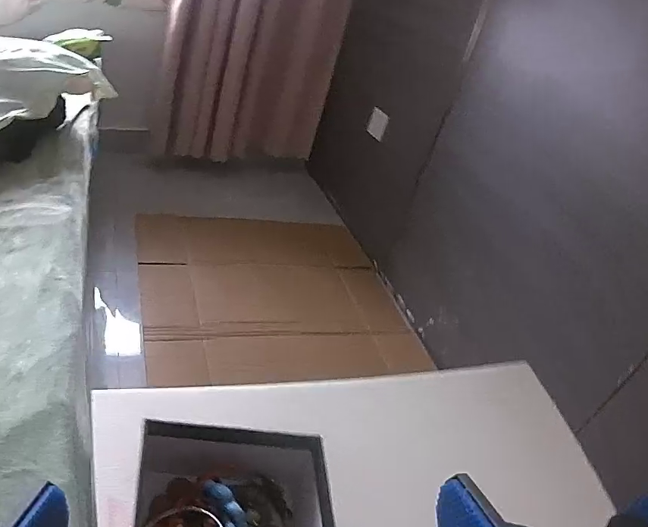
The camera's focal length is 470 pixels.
> Can you tell how far pixel 292,221 is from the camera?
A. 5.0 ft
B. 1.2 ft
C. 10.1 ft
D. 2.5 ft
A
> What's the z-distance of pixel 385,174 from the camera?
A. 14.4 ft
B. 2.6 ft
C. 8.1 ft
D. 4.6 ft
D
> Find the depth of pixel 405,139.
A. 4.3 ft
B. 2.8 ft
A
> which one closer to camera, pixel 557,518 or pixel 276,117?
A. pixel 557,518
B. pixel 276,117
A
> How far into the scene is pixel 302,453, counting from the camera?
A. 0.2 ft
B. 0.5 ft
C. 0.9 ft
D. 0.3 ft
C
> Would you say pixel 164,300 sits under 2 ft away from the camera?
A. Yes
B. No
B
> Estimate how far pixel 385,174 lies from pixel 405,139 in the physical scene.
A. 1.7 ft
B. 3.3 ft
C. 0.9 ft
D. 0.5 ft
D
> distance from pixel 292,221 to pixel 302,453?
A. 0.8 ft
B. 4.3 ft
C. 2.5 ft
D. 1.4 ft
B
